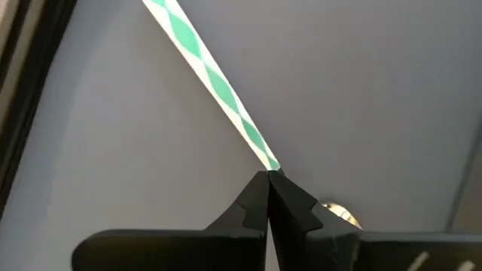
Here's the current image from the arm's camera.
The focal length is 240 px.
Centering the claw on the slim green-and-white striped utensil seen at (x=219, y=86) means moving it 22 mm left and 38 mm up.
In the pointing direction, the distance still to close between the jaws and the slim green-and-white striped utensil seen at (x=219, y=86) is 26 mm.
